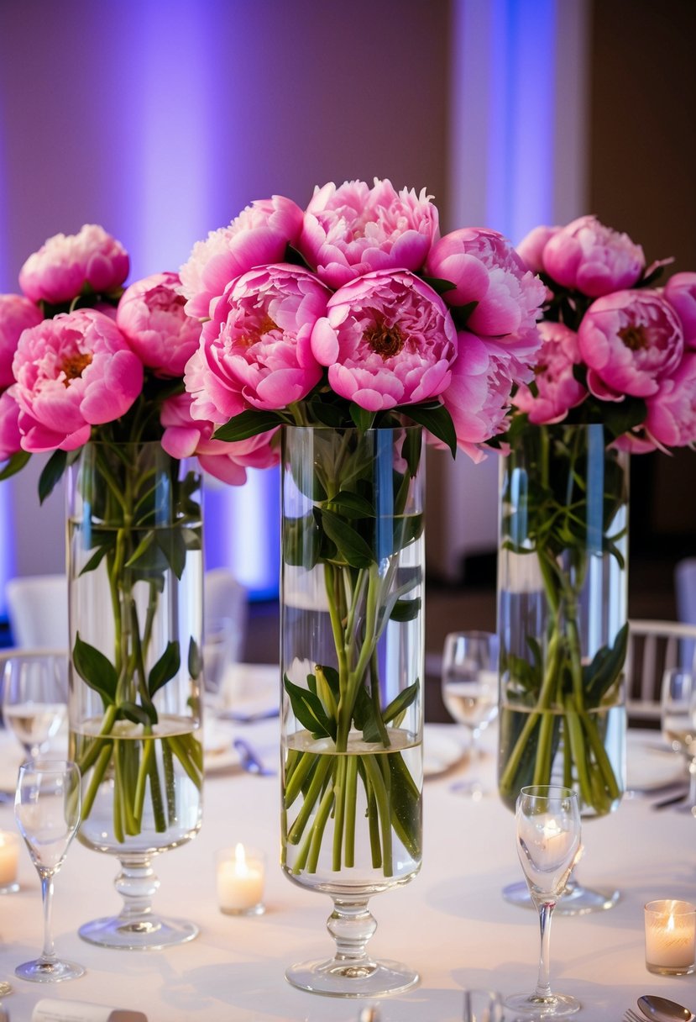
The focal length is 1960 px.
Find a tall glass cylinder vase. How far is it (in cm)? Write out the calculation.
Position in the image: (350, 684)
Edge pixels: (350, 994), (354, 430)
Apparent size = √((354 − 350)² + (994 − 430)²) = 564 px
Physical size ≈ 49.3 cm
Depth = focal length × physical size / apparent size = 1960 × 49.3 / 564 = 171.3 cm
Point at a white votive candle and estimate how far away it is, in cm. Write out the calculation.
Position in the image: (240, 881)
Edge pixels: (238, 845), (242, 914)
Apparent size = √((242 − 238)² + (914 − 845)²) = 69 px
Physical size ≈ 6.9 cm
Depth = focal length × physical size / apparent size = 1960 × 6.9 / 69 = 196.0 cm
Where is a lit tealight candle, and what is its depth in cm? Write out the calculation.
Position in the image: (670, 937)
Edge pixels: (670, 900), (671, 975)
Apparent size = √((671 − 670)² + (975 − 900)²) = 75 px
Physical size ≈ 6.8 cm
Depth = focal length × physical size / apparent size = 1960 × 6.8 / 75 = 177.7 cm
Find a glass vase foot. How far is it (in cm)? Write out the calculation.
Position in the image: (352, 977)
Edge pixels: (285, 976), (420, 979)
Apparent size = √((420 − 285)² + (979 − 976)²) = 135 px
Physical size ≈ 11.9 cm
Depth = focal length × physical size / apparent size = 1960 × 11.9 / 135 = 172.8 cm
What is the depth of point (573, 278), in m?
1.96
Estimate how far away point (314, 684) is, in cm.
171.3
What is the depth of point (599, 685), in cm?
198.2
